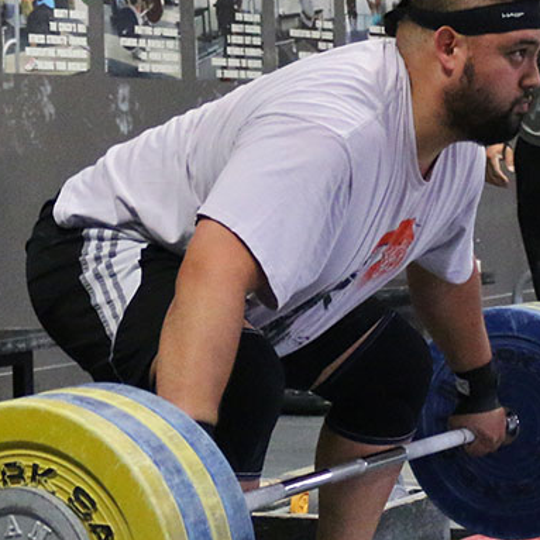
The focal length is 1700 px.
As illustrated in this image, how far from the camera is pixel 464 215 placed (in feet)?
7.40

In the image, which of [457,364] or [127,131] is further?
[127,131]

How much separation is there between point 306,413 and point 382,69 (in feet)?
10.9

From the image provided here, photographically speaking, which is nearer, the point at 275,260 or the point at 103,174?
the point at 275,260

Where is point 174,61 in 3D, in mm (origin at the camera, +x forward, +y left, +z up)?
(5012, 281, 611)

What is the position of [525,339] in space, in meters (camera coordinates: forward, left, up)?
(2.63, -0.40, -0.11)

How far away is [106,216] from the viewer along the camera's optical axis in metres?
2.12

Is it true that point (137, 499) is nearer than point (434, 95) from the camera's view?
Yes

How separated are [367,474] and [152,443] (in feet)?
2.27

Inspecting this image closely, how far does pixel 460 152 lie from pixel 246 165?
0.44 meters

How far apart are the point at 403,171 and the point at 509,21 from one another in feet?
0.71

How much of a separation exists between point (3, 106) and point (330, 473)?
8.30 ft

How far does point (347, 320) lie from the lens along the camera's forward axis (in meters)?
2.27

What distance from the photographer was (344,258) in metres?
2.03

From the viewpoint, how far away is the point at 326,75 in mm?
1986

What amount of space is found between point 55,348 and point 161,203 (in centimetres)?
249

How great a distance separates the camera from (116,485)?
1.65 metres

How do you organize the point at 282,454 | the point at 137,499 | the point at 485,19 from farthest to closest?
the point at 282,454, the point at 485,19, the point at 137,499

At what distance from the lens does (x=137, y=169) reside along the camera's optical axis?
7.00 ft

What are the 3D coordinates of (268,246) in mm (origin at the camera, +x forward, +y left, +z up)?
(1819, 1, 26)

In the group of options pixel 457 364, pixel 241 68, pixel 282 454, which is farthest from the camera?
pixel 241 68

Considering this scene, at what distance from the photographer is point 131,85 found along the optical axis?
486 centimetres

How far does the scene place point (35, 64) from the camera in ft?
14.8
